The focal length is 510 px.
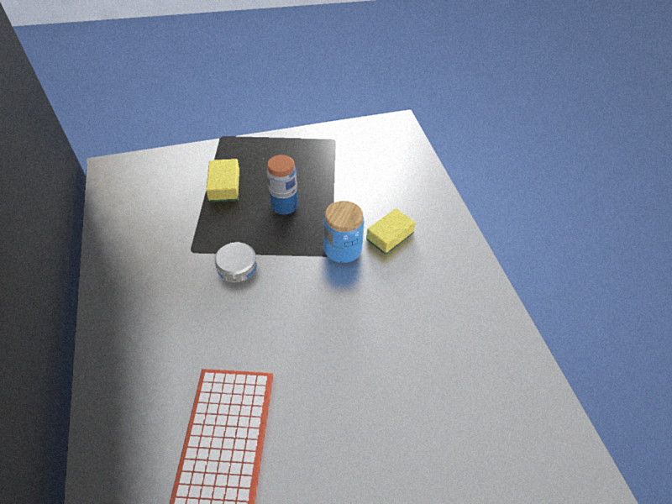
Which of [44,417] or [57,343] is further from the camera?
[57,343]

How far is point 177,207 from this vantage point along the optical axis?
3.945ft

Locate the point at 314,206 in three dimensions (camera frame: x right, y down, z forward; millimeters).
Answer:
(-50, -108, 1209)

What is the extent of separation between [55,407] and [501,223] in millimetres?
2011

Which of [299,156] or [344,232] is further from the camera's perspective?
[299,156]

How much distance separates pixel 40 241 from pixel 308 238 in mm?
529

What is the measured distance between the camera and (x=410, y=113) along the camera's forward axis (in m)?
1.441

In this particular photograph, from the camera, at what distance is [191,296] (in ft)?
3.426

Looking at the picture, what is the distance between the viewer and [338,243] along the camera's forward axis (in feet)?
3.442

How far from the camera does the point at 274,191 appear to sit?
113.2 centimetres

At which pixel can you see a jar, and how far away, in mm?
[282,184], 1110 mm

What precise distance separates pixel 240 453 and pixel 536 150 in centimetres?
242.9

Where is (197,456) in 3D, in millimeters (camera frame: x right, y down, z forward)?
(-223, 331, 830)

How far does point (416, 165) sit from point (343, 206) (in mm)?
342

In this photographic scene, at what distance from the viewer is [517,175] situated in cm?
262.0

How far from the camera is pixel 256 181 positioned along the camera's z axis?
1261mm

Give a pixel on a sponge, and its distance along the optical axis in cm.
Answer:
(223,181), 120.1 cm

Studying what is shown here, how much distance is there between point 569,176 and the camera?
2.617 m

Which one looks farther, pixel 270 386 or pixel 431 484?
pixel 270 386

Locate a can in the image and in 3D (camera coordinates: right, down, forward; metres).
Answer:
(235, 262), at (-0.207, 0.022, 1.057)
